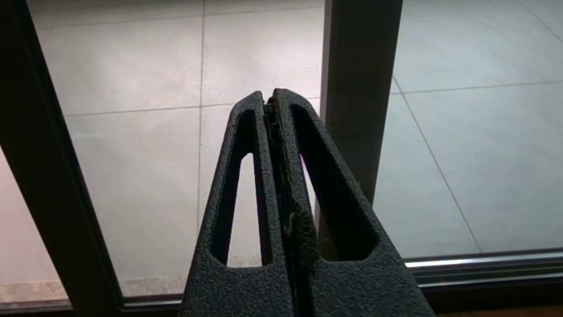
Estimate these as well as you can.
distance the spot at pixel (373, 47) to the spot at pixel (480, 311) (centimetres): 71.9
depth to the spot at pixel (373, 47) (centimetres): 65.9
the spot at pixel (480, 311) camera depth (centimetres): 113.3
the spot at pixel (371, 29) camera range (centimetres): 64.1
